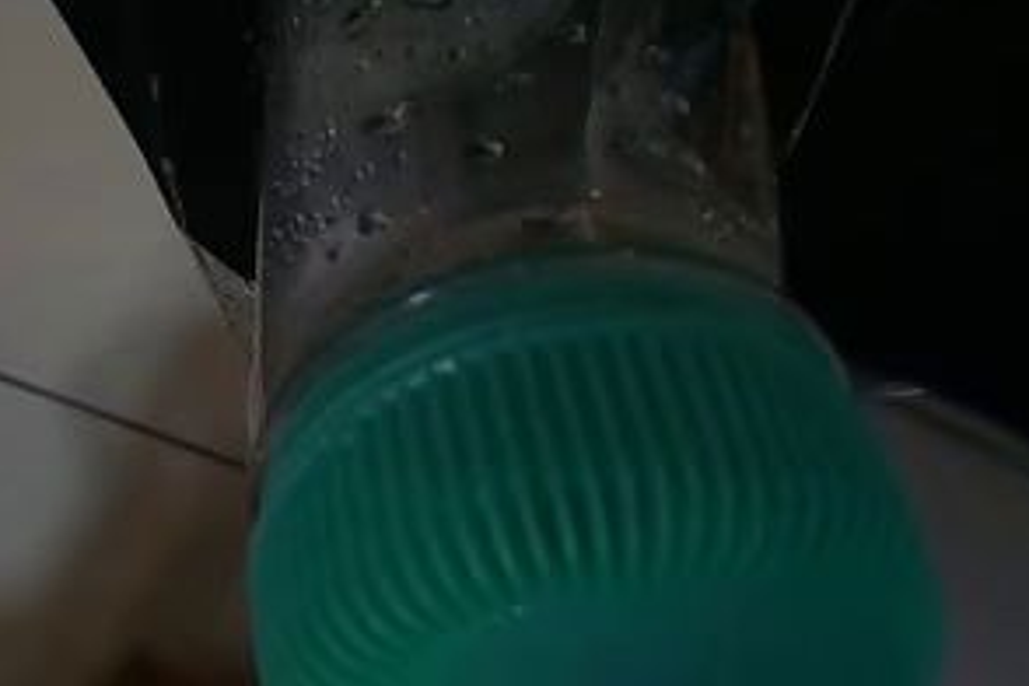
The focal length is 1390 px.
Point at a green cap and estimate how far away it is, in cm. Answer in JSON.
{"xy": [593, 600], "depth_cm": 5.6}
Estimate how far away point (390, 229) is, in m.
0.07
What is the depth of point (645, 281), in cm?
6.0
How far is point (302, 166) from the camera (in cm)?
6.8
